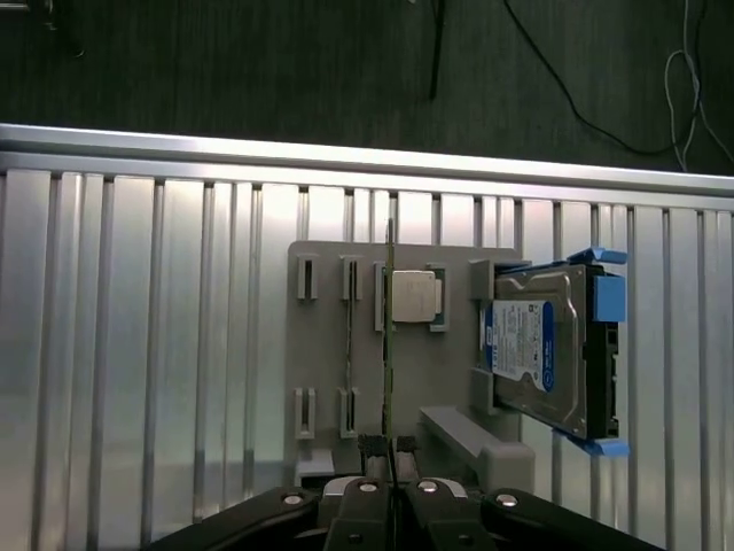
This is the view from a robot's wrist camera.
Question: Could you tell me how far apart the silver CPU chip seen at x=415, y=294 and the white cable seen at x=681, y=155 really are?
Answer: 151.1 cm

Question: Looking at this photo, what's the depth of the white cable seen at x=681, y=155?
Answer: 145.0 cm

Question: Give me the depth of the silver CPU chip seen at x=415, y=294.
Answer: 38.1 cm

